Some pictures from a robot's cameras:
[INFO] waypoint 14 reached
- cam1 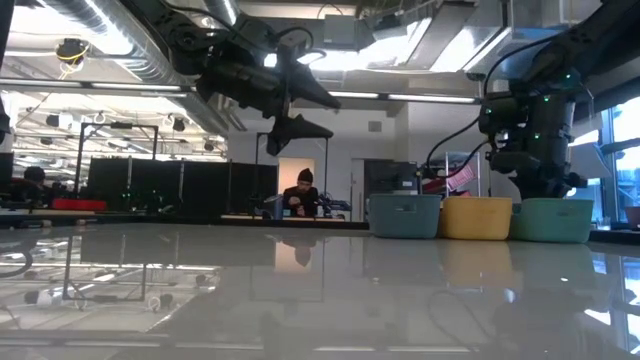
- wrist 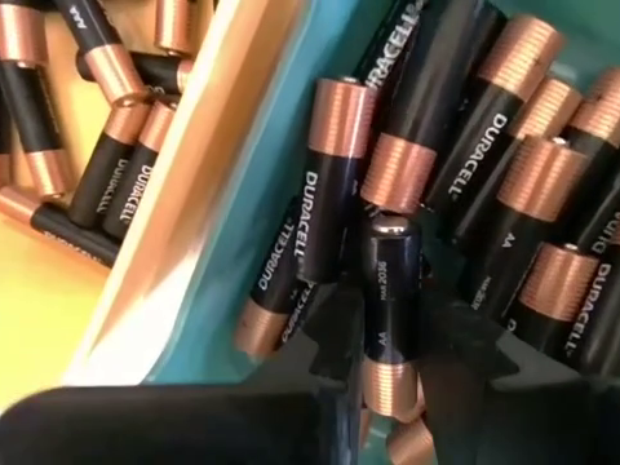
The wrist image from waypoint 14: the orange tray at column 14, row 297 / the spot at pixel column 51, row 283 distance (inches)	0.6
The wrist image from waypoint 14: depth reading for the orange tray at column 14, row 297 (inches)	6.0
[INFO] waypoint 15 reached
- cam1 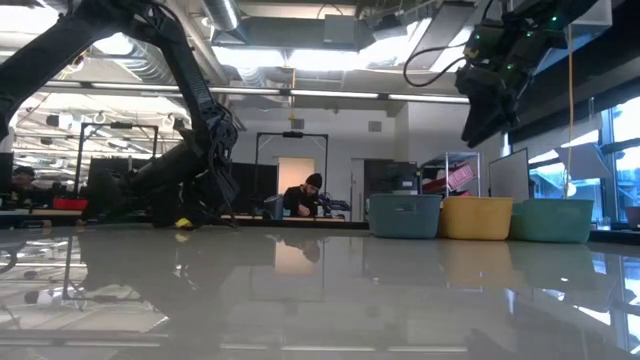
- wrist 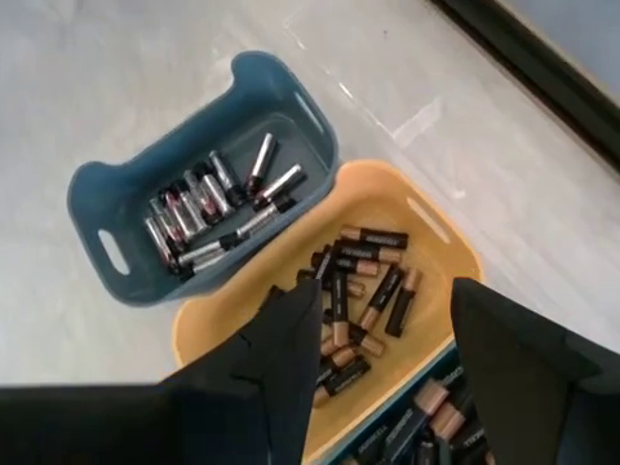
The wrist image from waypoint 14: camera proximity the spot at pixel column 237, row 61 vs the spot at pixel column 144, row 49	spot at pixel column 237, row 61
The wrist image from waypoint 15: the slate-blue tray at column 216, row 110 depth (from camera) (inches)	11.2
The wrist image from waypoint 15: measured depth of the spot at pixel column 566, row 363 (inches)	2.3
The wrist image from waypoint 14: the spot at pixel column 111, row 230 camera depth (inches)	5.2
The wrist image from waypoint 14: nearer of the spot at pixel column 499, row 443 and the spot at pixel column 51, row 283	spot at pixel column 499, row 443
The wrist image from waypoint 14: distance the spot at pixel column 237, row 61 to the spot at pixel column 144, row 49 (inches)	2.6
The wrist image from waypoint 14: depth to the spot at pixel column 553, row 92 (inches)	3.6
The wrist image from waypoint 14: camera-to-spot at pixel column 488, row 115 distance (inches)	3.6
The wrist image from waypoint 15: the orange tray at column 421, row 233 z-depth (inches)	9.9
